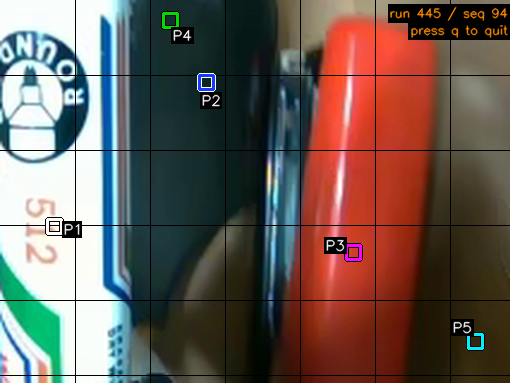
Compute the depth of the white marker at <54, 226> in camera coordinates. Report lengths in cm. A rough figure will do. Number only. 7
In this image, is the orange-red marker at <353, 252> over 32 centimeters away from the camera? no
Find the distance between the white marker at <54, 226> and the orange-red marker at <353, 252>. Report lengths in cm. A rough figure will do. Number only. 9
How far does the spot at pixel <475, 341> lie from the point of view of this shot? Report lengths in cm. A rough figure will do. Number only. 17
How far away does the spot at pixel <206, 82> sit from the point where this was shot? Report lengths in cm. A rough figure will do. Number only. 16
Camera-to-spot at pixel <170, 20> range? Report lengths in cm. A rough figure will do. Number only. 16
